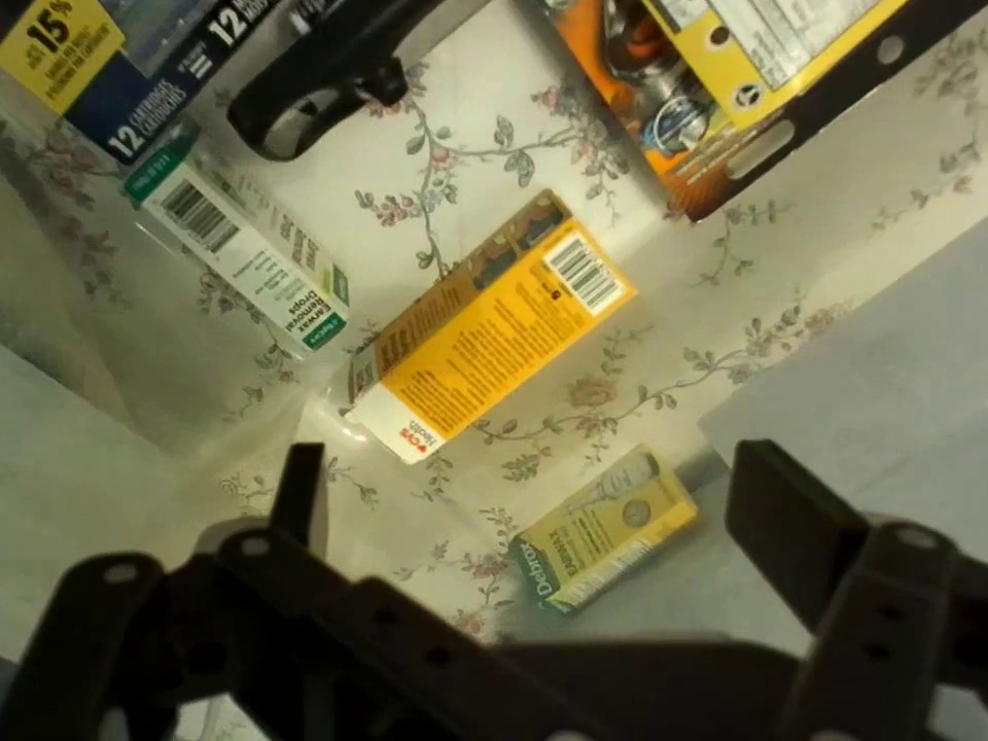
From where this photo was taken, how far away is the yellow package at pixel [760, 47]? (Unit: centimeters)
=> About 29.2 cm.
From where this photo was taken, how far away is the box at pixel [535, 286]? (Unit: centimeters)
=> About 33.4 cm.
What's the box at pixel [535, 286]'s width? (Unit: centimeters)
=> About 6.3 cm.
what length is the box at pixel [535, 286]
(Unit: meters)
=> About 0.137 m.
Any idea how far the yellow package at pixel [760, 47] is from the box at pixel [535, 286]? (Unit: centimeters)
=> About 12.5 cm.
